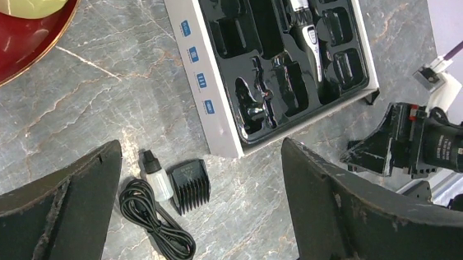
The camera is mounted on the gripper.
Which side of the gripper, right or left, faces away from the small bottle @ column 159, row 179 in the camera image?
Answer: right
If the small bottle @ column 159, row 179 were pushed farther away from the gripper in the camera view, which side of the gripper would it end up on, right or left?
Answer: left
